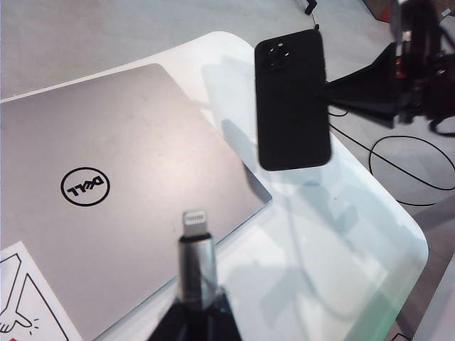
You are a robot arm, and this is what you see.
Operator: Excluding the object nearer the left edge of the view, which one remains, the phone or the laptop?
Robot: the phone
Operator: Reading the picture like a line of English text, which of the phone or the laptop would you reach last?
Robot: the phone
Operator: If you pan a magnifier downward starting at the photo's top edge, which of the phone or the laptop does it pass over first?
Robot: the phone
